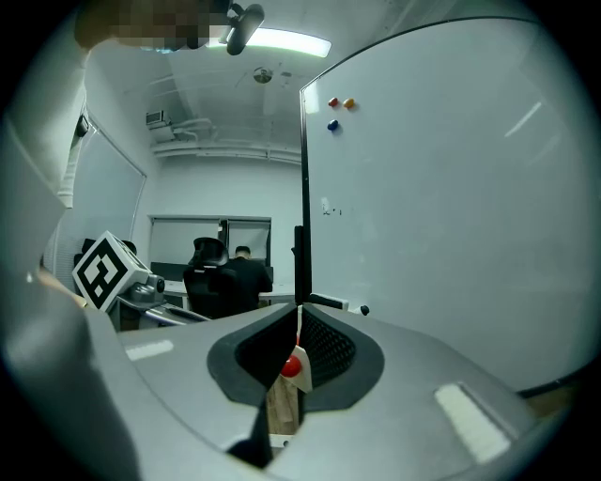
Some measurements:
Operator: Farther one, pixel (254, 131) or pixel (172, 277)?
Robot: The more distant is pixel (254, 131).
Operator: Not the pixel distance, the real one: how far is pixel (300, 107) from the desk at (279, 291)?
Robot: It's about 159 cm.
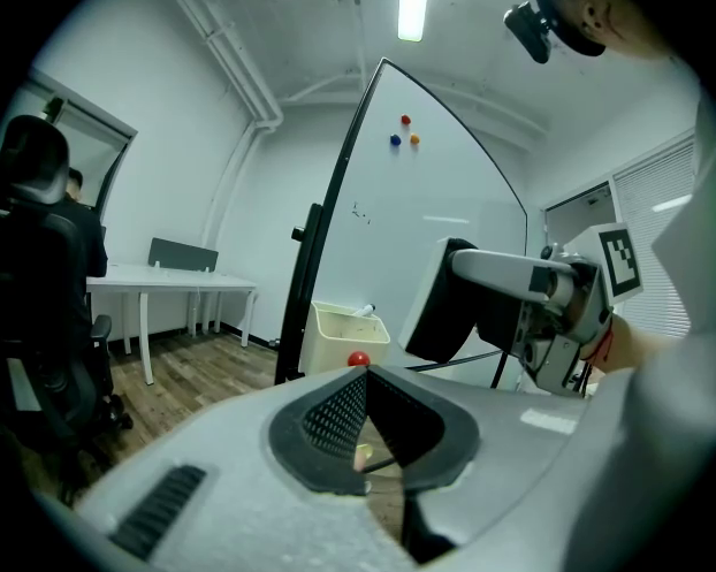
Operator: Farther one, pixel (349, 333) or pixel (332, 121)?
Robot: The more distant is pixel (332, 121).
Operator: Not the pixel distance, the real one: how far is pixel (349, 333) from pixel (283, 372)?
Robot: It's about 15 cm.
